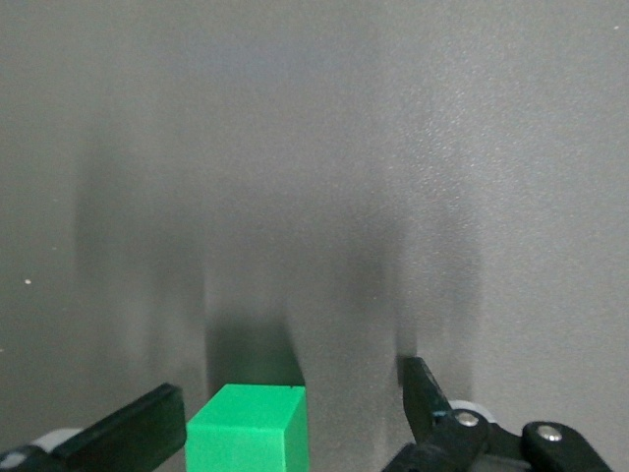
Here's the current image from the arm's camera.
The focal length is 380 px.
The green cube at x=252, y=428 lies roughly 46 mm from the fingertips.
